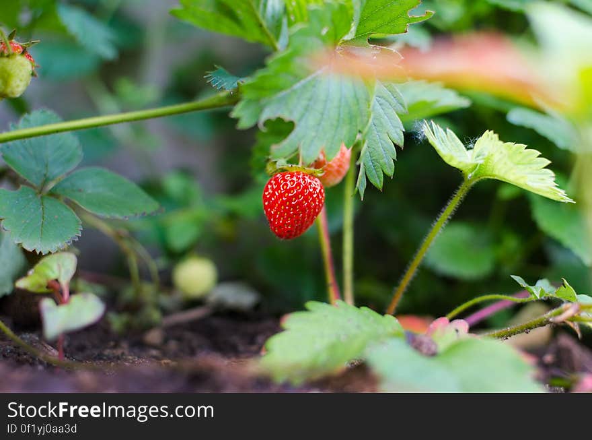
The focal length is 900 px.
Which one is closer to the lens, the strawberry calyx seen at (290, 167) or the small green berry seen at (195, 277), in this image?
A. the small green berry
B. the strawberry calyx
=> B
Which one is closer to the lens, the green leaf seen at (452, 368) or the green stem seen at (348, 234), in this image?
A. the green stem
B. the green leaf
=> B
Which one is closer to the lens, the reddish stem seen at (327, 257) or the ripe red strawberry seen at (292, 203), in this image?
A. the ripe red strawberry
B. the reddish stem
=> A
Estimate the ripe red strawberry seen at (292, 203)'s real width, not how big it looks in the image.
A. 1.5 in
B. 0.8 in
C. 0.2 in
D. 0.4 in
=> B
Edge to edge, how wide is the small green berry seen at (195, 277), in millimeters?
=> 18 mm
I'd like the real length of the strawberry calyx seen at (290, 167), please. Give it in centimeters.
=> 1.8 cm
